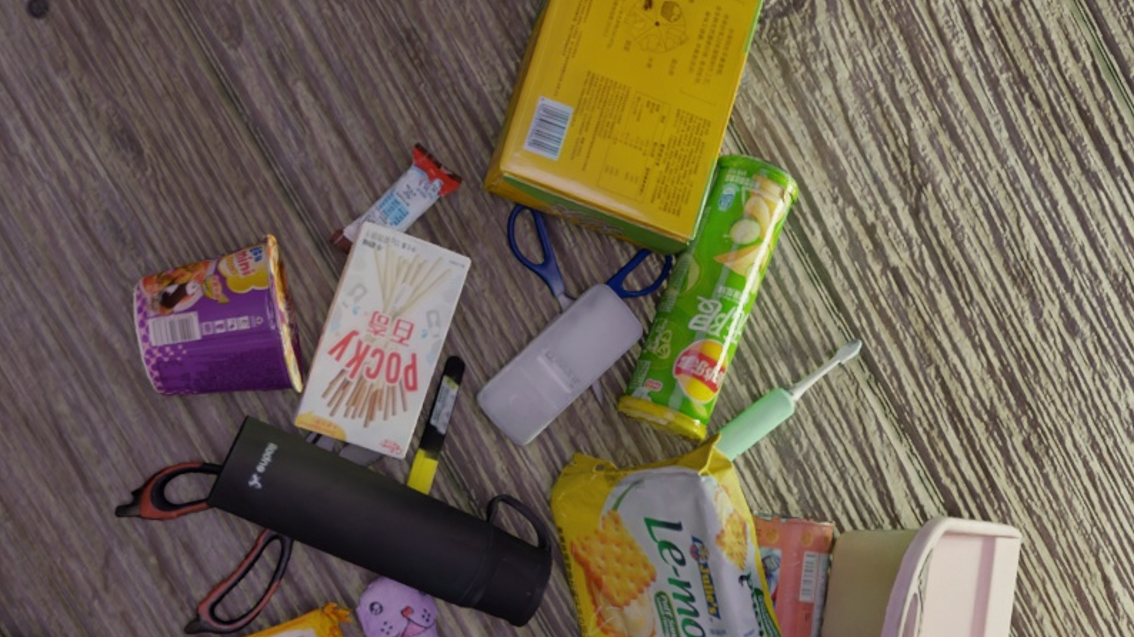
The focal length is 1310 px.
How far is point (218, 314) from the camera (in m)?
0.863
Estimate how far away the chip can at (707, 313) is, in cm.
100.7
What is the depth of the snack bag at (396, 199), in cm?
97.6
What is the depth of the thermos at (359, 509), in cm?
94.1
